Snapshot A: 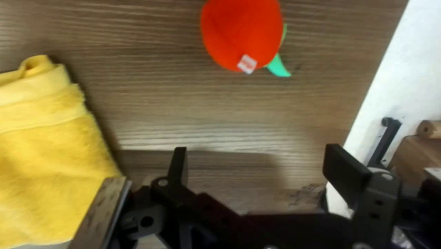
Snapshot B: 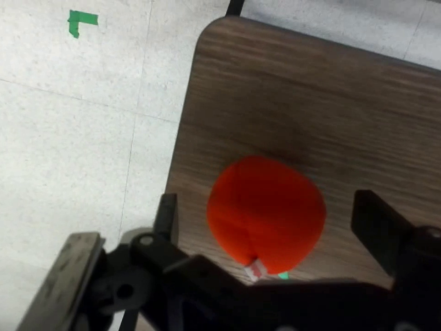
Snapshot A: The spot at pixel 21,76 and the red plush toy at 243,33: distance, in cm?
16.0 cm
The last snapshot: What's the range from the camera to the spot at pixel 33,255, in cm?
105.7 cm
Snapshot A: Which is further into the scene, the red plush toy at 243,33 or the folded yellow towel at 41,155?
the folded yellow towel
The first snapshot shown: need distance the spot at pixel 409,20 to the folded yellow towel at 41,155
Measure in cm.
31.4 cm
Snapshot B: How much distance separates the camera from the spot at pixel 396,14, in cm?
73.7 cm
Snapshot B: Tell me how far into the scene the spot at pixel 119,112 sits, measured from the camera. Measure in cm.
83.3 cm
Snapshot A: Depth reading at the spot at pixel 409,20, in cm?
18.5 cm
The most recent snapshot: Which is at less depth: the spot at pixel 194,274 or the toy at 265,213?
the spot at pixel 194,274
